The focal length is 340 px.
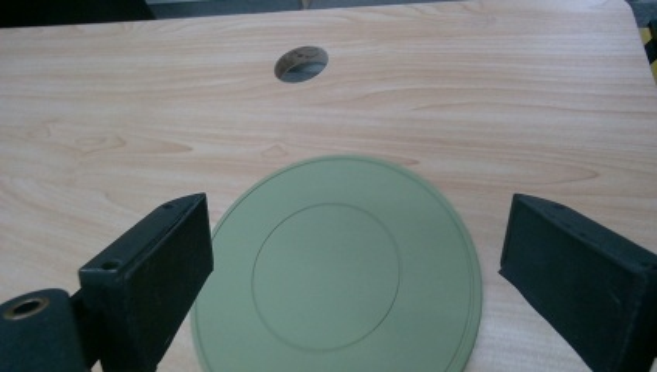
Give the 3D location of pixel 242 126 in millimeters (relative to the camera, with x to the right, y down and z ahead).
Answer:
(-69, -48, 272)

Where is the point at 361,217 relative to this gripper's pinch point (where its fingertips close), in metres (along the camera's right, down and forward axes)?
(0.011, 0.012, 0.086)

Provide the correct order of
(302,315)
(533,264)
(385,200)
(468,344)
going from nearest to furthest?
1. (533,264)
2. (468,344)
3. (302,315)
4. (385,200)

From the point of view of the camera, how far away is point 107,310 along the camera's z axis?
6.0 centimetres

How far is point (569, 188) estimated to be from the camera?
186 mm

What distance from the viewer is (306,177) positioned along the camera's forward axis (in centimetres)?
22.3

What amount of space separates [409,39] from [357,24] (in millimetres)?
58

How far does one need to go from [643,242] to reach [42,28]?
67.8 centimetres

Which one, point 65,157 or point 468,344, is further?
point 65,157

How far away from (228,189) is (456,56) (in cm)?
20.1

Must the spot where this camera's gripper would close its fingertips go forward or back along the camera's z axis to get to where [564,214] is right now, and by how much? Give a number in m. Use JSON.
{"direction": "back", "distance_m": 0.032}

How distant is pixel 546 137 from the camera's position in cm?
20.7

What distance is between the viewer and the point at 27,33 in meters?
0.471

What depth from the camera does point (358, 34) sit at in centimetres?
30.4

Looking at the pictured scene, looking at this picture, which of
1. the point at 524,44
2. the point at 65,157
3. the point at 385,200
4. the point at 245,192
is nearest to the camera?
the point at 385,200

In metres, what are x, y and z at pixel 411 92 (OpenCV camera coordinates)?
(0.063, -0.070, 0.252)

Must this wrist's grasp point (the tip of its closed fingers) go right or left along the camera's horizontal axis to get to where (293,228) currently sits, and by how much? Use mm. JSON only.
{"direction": "left", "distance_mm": 30}

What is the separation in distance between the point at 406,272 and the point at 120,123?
0.289 metres

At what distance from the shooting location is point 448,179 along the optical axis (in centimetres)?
20.6

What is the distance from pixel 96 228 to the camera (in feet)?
0.807

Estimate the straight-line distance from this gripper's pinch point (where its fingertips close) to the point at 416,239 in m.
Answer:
0.085

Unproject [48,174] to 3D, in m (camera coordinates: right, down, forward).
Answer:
(-0.244, -0.010, 0.292)

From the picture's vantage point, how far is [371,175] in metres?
0.214

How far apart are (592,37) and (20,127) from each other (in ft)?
1.703

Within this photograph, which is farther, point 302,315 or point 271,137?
point 271,137

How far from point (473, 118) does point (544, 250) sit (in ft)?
0.543
